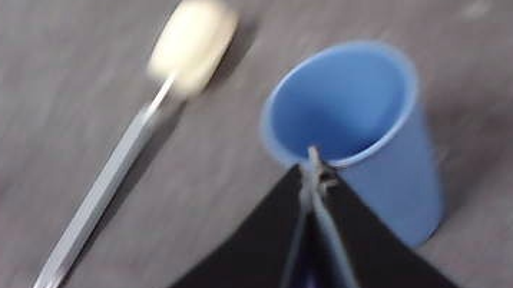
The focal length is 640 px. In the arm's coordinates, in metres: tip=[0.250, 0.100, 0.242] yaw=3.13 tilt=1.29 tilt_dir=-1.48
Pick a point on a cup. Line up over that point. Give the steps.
Cup: pixel (357, 129)
Going straight down, the gripper lands: below the picture
Offset right in the picture ≈ -0.031 m
Offset up in the picture ≈ 0.197 m
Picture right, in the arm's axes = (cos(yaw), sin(yaw)) = (cos(3.13), sin(3.13)) = (-1.000, 0.012)
Picture up, in the arm's axes = (-sin(yaw), cos(yaw)) = (-0.012, -1.000)
Move = offset right · picture right + offset up · picture up = -0.031 · (-1.000, 0.012) + 0.197 · (-0.012, -1.000) = (0.029, -0.197) m
Goal = tip + move = (0.250, 0.100) + (0.029, -0.197) = (0.279, -0.097) m
Length of the move = √(0.029² + (-0.197)²) = 0.199 m
Lined up already (within 0.02 m)? 0.199 ≥ 0.02, so no
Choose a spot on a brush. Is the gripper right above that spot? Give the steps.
Brush: pixel (136, 145)
Going straight down, the gripper lands: below the picture
Offset right in the picture ≈ -0.224 m
Offset up in the picture ≈ 0.278 m
Picture right, in the arm's axes = (cos(yaw), sin(yaw)) = (cos(3.13), sin(3.13)) = (-1.000, 0.012)
Picture up, in the arm's axes = (-sin(yaw), cos(yaw)) = (-0.012, -1.000)
Move = offset right · picture right + offset up · picture up = -0.224 · (-1.000, 0.012) + 0.278 · (-0.012, -1.000) = (0.221, -0.281) m
Goal = tip + move = (0.250, 0.100) + (0.221, -0.281) = (0.471, -0.181) m
Length of the move = √(0.221² + (-0.281)²) = 0.357 m
Lined up (within 0.02 m)? 0.357 ≥ 0.02, so no
